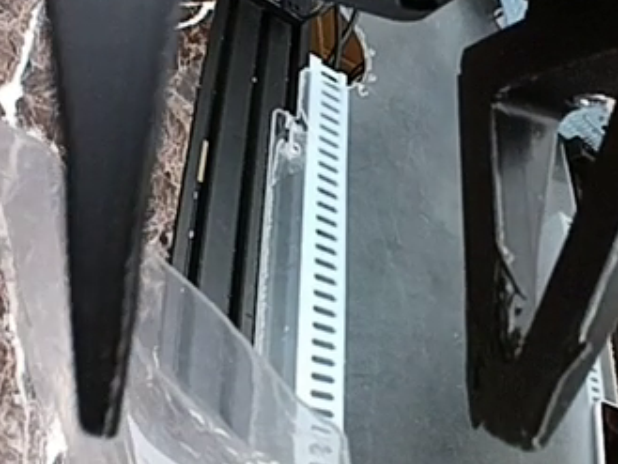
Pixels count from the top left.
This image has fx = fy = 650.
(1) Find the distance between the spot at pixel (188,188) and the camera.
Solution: Roughly 14.7 inches from the viewpoint.
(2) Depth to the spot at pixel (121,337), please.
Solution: Approximately 2.6 inches.
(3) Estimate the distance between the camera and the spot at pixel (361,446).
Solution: The camera is 15.2 inches from the spot at pixel (361,446).
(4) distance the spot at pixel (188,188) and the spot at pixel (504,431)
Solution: I get 11.9 inches.
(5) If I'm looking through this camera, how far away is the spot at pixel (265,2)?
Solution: About 18.7 inches.
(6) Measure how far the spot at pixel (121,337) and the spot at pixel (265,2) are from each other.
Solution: 17.7 inches
